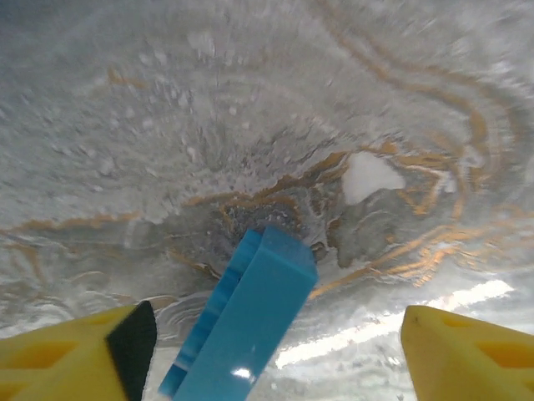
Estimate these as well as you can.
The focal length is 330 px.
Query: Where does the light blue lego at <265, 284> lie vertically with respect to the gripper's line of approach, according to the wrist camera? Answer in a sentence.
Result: Nudge it 1.1 cm up.
